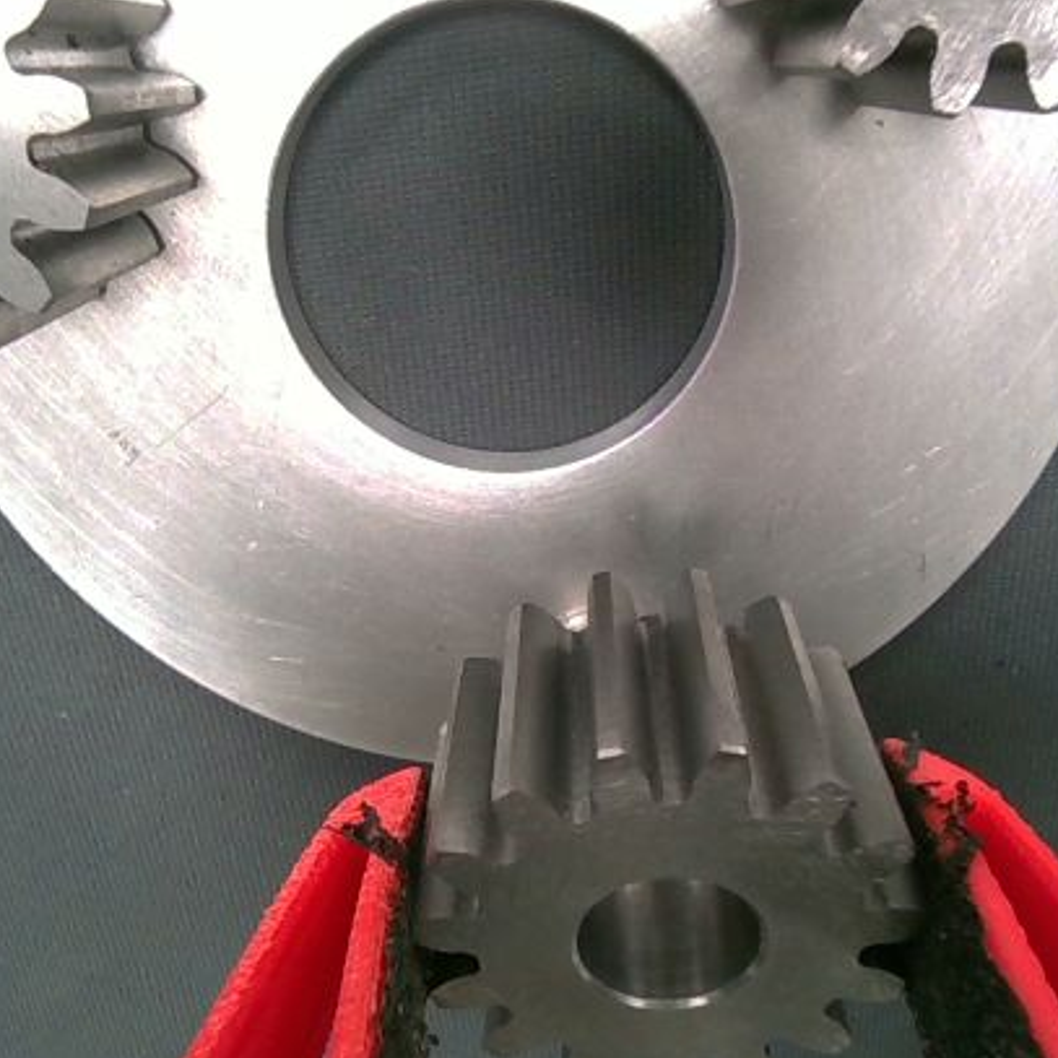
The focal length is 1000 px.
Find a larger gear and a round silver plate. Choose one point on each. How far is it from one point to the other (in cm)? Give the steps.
Larger gear: pixel (669, 848), depth: about 7.6 cm
Round silver plate: pixel (877, 393), depth: about 11.4 cm
Gap in the image plane: about 4.8 cm
Depth gap = 11.4 - 7.6 = 3.8 cm
Distance = sqrt(gap in the image plane^2 + depth gap^2) = sqrt(4.8^2 + 3.8^2) = 6.1 cm
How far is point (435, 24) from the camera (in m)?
0.103
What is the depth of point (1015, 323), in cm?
11.1
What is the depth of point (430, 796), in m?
0.084
